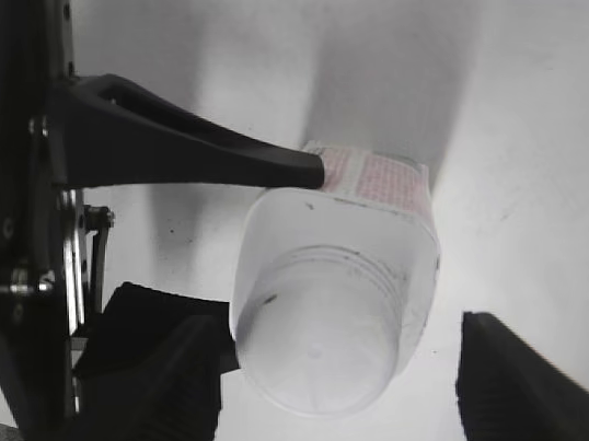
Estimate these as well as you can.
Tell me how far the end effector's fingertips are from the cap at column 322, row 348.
0.7cm
